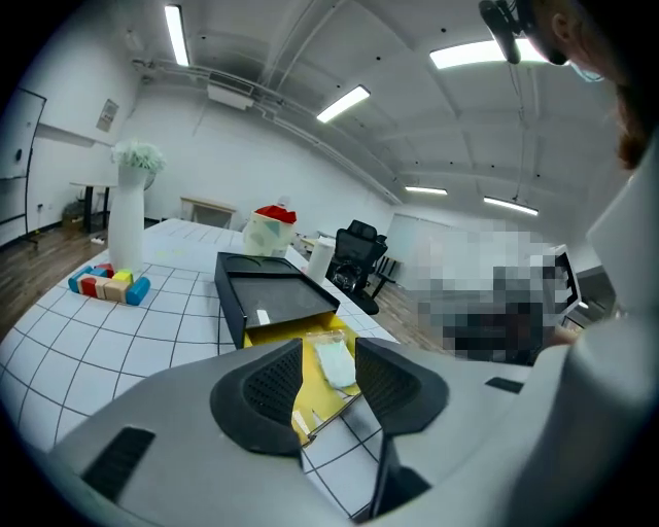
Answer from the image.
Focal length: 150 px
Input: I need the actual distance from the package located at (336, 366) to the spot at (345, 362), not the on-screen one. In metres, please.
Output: 0.022 m
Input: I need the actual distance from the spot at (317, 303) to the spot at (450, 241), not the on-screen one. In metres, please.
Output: 5.181 m
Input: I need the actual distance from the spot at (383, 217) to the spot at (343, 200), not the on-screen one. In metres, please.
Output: 1.955 m
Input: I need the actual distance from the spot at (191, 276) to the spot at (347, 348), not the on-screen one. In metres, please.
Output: 0.418 m
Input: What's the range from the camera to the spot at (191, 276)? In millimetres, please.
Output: 319 mm
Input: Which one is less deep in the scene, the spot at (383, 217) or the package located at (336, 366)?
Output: the package located at (336, 366)
